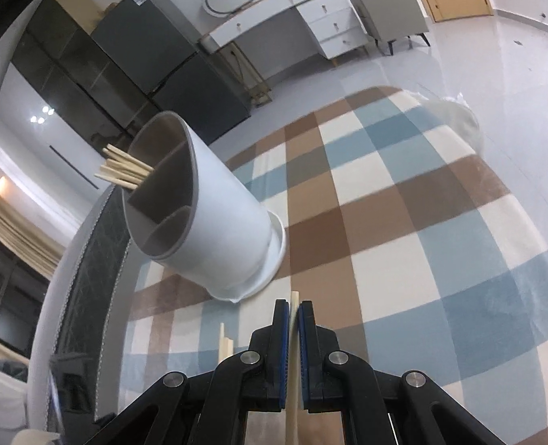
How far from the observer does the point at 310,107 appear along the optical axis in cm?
130.2

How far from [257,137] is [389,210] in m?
1.312

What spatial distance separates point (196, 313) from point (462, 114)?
0.679 metres

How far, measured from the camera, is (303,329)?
9.1cm

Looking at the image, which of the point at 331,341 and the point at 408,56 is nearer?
the point at 331,341

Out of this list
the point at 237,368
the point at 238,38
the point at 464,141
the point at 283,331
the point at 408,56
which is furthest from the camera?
the point at 238,38

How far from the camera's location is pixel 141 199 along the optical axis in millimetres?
230

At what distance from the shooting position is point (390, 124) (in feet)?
0.954

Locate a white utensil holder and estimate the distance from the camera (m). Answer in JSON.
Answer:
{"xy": [206, 221], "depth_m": 0.187}

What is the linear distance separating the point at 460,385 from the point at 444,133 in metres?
0.261

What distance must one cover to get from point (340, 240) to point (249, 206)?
91 mm

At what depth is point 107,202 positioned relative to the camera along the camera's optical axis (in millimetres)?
896

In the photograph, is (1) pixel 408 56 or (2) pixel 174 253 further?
(1) pixel 408 56

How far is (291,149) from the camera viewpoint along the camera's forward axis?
385mm

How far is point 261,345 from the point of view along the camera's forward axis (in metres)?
0.086

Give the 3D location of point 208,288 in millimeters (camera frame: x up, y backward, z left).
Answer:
(-65, -239, 67)

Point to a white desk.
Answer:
(269, 9)

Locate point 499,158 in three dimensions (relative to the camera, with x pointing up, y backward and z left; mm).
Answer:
(210, -490, -650)

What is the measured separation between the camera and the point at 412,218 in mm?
199
